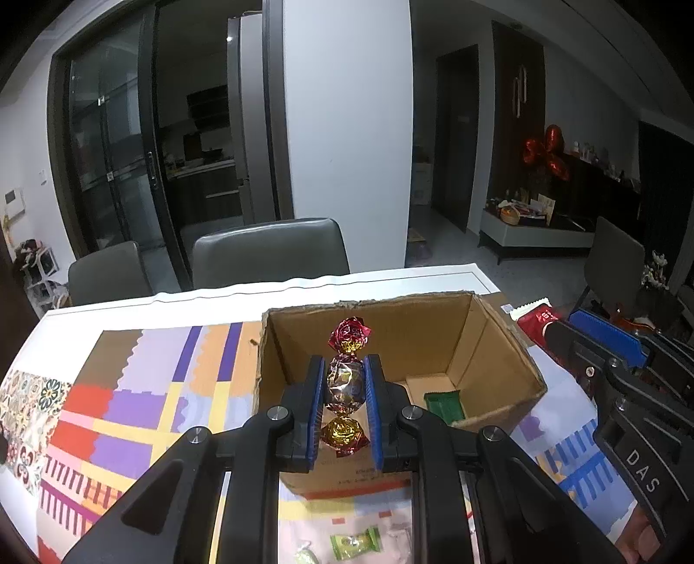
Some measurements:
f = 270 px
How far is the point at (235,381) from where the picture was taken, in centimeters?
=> It's roughly 36.6 cm from the lens.
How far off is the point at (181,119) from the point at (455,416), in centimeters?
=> My estimate is 382.1 cm.
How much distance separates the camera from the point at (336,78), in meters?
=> The camera is 0.896 m from the point at (336,78).
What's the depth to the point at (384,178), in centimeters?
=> Depth: 121.5 cm.
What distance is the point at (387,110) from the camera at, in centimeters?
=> The camera is 101.4 cm from the point at (387,110).
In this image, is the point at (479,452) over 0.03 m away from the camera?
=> yes
